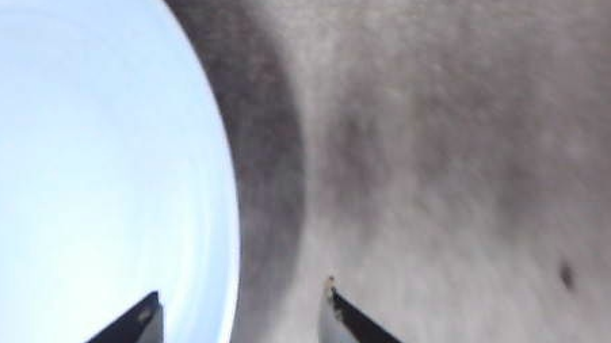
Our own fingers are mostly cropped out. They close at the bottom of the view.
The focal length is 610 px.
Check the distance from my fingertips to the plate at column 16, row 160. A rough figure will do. about 135 mm
